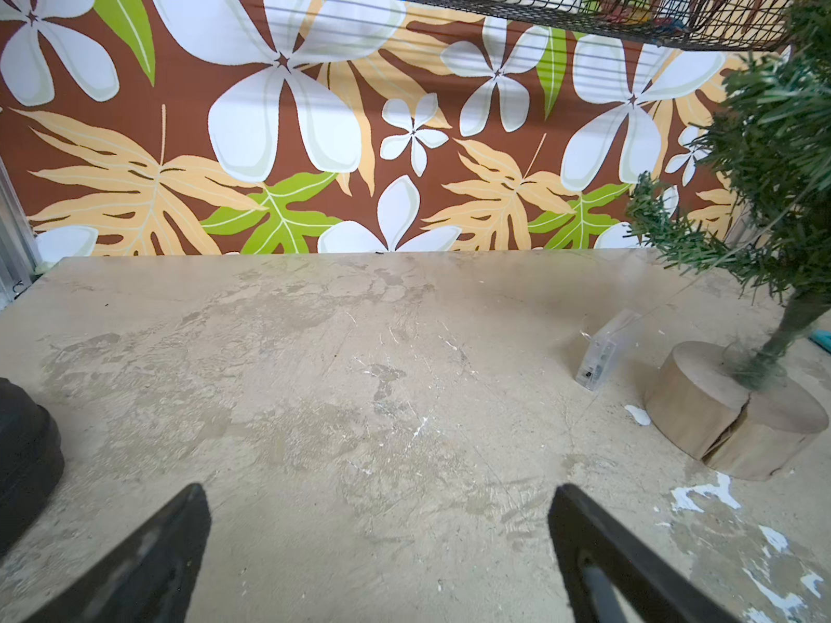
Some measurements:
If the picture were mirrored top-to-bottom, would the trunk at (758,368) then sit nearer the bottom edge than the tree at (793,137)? no
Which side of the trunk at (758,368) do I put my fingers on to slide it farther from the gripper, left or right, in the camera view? left
